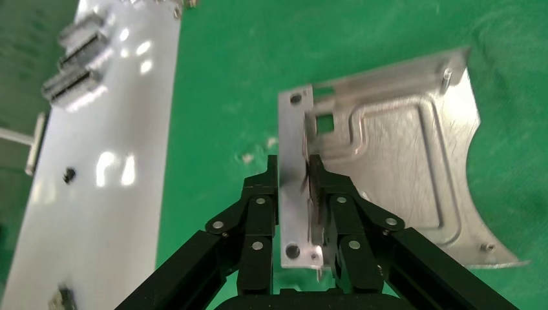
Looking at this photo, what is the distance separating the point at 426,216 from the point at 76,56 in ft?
2.312

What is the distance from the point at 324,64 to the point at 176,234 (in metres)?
0.169

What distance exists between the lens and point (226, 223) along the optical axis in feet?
0.362

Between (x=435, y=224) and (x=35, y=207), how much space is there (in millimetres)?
657

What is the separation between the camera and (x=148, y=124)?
0.453 meters

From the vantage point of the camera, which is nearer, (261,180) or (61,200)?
(261,180)

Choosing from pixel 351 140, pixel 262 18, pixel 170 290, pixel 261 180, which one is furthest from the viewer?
pixel 262 18

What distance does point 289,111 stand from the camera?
0.583 feet

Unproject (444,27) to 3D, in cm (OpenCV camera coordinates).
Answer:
(10.8, -8.4, 17.7)

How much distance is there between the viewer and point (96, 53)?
58.2 cm

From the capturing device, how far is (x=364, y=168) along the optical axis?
175 millimetres

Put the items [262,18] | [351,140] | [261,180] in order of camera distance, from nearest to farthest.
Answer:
[261,180] < [351,140] < [262,18]

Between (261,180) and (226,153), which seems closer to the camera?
(261,180)

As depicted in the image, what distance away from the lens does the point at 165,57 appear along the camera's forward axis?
19.23 inches

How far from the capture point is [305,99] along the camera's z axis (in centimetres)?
17.7

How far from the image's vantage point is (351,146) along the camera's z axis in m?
0.180

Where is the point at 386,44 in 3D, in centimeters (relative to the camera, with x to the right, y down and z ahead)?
(7.6, -7.7, 19.0)

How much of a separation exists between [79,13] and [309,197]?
0.815m

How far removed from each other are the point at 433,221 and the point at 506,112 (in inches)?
2.79

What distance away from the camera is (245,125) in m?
0.218

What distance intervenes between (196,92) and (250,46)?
0.063 meters

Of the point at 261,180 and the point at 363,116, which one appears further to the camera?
the point at 363,116

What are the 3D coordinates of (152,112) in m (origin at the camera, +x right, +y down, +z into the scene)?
(-0.199, -0.076, 0.458)
